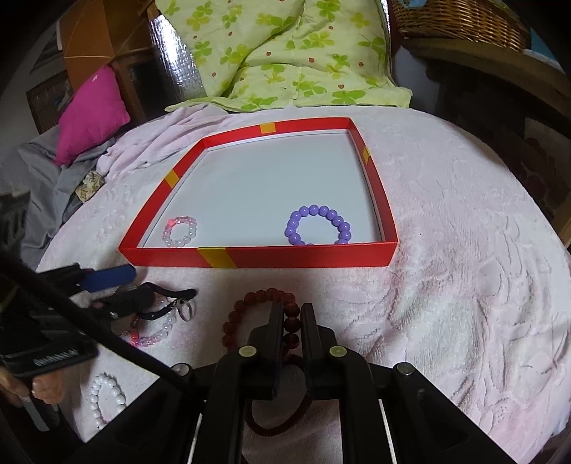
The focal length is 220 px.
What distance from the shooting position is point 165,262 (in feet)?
0.621

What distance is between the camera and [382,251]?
0.487 feet

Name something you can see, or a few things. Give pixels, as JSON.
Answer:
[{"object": "dark red bead bracelet", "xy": [249, 303]}, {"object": "dark red hair tie", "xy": [278, 420]}]

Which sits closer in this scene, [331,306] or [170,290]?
[331,306]

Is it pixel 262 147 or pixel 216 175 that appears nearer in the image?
pixel 216 175

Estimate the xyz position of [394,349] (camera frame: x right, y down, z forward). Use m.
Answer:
(0.066, 0.061, 0.116)

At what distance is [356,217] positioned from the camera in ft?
0.642

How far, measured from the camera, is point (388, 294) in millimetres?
149

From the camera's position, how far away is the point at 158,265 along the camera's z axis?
19.6 cm

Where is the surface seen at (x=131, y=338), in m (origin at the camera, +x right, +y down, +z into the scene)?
(-0.148, 0.081, 0.154)

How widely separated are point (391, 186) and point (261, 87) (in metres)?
0.619

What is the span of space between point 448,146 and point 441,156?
60 millimetres

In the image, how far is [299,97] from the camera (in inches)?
20.64

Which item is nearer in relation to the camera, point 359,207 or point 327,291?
point 327,291

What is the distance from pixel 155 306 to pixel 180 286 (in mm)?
32

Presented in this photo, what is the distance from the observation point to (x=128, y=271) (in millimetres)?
166

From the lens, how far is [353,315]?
0.471 feet

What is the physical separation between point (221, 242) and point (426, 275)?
184mm
